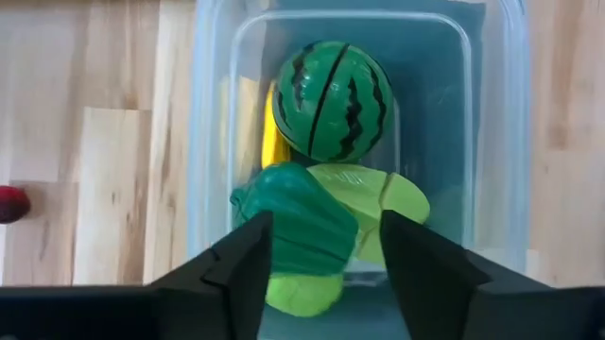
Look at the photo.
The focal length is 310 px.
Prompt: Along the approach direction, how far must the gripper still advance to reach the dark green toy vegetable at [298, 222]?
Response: 11 mm

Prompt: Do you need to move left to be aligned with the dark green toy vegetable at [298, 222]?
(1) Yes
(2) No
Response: (1)

